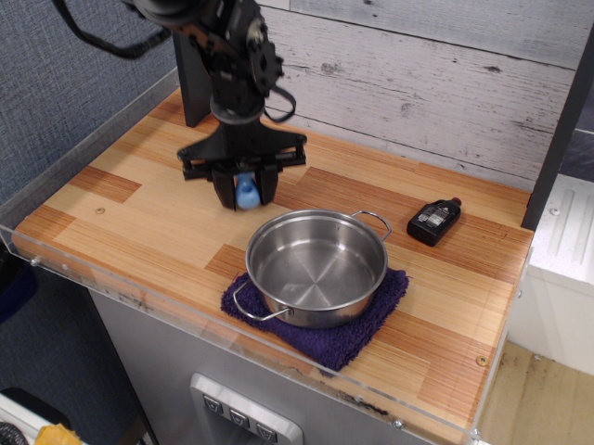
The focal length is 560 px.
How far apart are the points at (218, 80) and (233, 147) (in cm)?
6.2
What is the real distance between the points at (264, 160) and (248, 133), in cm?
4.4
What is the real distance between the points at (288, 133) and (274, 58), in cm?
7.8
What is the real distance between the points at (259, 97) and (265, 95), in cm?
1.3
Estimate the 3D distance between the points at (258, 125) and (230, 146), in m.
0.028
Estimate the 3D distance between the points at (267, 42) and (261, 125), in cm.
10.0
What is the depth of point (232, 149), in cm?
43.8
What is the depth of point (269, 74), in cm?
39.6
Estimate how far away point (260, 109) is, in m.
0.410
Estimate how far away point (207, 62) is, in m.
0.392
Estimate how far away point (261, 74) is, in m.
0.381
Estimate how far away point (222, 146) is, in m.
0.451
